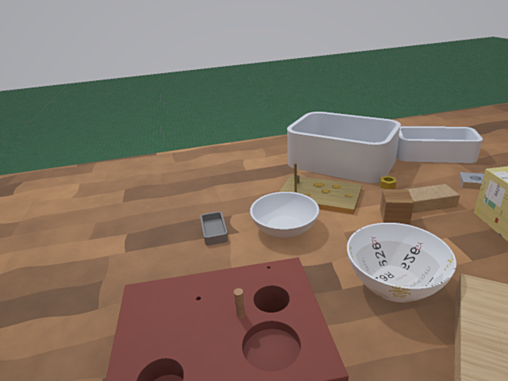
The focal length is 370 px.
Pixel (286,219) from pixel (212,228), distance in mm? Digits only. 117
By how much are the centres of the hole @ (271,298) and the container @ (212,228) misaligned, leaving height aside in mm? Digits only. 204
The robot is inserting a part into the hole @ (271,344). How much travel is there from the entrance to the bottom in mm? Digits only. 12
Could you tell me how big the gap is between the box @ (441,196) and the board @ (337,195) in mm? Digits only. 65
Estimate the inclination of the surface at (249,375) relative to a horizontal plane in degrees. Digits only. 0
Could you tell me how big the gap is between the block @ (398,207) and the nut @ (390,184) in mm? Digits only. 66
